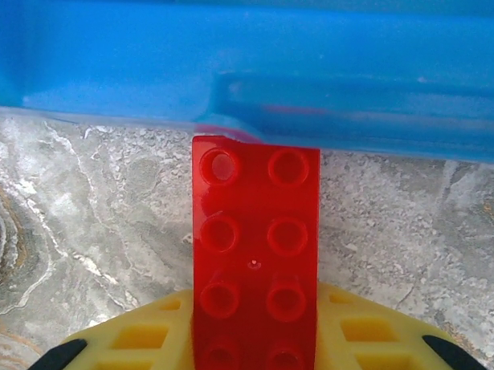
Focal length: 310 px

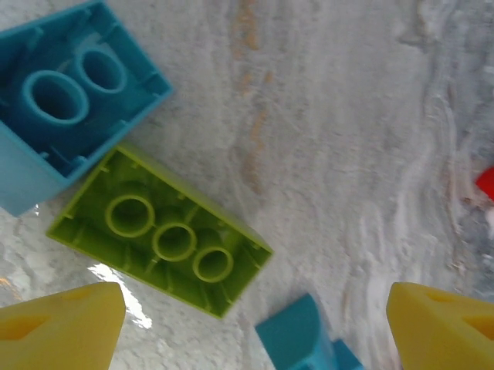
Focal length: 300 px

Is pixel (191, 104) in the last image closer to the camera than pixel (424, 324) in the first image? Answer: no
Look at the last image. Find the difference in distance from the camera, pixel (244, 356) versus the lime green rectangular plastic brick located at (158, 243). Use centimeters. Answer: 5.0 cm
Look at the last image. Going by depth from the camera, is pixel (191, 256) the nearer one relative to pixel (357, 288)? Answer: yes
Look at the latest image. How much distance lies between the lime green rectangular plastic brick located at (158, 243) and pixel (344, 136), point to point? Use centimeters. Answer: 8.8 cm
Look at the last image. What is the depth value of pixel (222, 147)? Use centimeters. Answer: 11.4 cm
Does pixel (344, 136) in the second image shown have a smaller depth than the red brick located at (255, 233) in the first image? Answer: no
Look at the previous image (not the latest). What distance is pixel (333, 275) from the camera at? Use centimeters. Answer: 9.6 cm
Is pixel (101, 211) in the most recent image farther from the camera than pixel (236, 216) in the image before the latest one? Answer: yes
